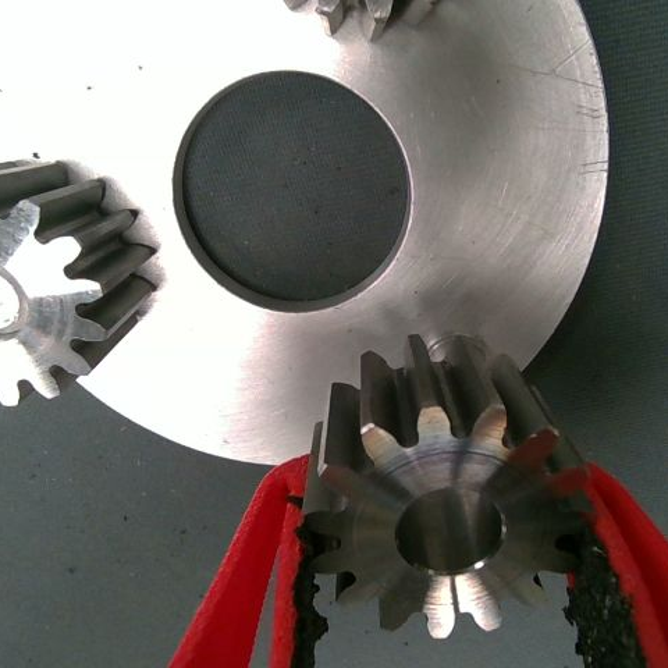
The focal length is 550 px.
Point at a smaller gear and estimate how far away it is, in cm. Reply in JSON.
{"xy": [35, 292], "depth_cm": 9.3}
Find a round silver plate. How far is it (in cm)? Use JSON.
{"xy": [487, 91], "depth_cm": 11.0}
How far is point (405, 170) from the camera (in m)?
0.121
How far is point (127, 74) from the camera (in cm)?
10.5
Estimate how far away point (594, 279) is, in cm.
13.6
